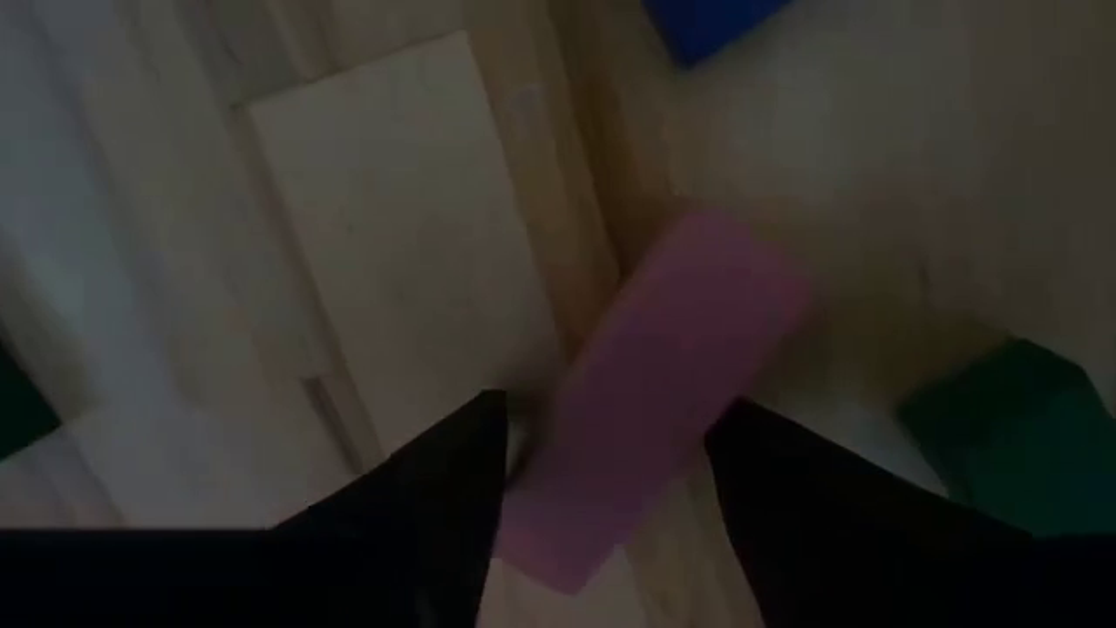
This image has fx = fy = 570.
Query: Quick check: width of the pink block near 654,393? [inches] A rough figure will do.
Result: 1in
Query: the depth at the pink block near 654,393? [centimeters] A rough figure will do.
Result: 9cm
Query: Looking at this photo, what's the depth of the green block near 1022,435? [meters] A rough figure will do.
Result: 0.08m
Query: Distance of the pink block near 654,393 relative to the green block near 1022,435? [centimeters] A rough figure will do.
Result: 5cm
